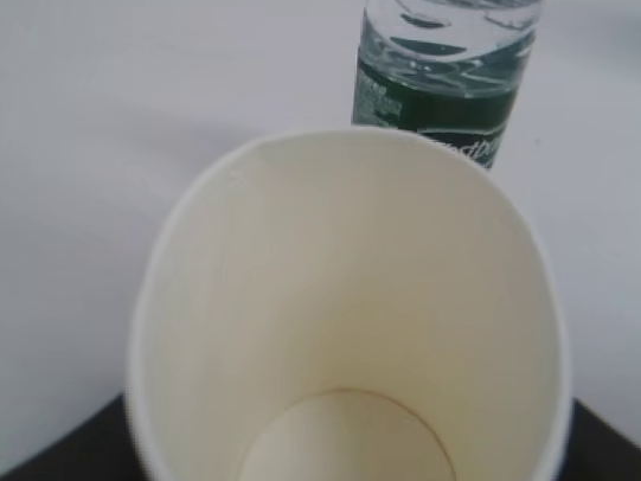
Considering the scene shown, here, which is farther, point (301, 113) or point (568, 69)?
point (568, 69)

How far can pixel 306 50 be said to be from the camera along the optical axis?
0.38 metres

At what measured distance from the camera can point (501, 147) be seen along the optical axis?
0.31 m

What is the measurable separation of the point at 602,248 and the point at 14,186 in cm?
26.4

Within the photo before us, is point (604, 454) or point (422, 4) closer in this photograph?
point (604, 454)

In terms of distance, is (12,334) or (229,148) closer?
(12,334)

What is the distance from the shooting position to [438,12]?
0.618 feet

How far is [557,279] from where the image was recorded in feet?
0.80

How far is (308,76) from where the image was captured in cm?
35.7

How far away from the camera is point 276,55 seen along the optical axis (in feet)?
1.23

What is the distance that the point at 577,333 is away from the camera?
0.734 ft

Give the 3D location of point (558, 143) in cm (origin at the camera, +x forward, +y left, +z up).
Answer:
(31.7, -13.2, 5.4)

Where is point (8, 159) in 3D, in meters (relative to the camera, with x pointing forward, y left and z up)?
(0.281, 0.147, 0.039)

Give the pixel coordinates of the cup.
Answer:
(354,333)

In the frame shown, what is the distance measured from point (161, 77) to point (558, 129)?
23.4 centimetres

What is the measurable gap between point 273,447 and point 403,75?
5.02 inches

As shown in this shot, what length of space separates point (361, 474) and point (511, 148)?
0.21 m

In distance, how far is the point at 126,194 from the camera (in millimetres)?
267
